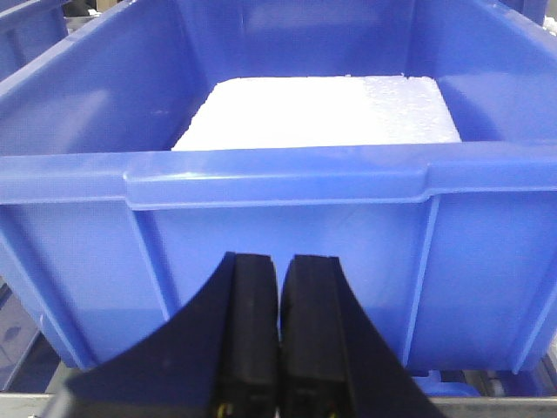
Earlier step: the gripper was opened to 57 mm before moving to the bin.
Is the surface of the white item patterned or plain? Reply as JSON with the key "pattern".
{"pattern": "plain"}
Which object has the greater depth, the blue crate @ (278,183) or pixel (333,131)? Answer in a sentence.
Pixel (333,131) is more distant.
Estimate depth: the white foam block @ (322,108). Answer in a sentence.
The depth is 0.43 meters.
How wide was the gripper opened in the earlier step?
57 mm
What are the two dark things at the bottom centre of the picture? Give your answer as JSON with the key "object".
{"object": "gripper fingers"}
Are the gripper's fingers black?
Yes, they are black.
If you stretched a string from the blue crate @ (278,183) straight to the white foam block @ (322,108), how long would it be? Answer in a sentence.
The distance is about 0.29 meters.
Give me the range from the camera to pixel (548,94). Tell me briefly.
Looks like 0.25 meters.
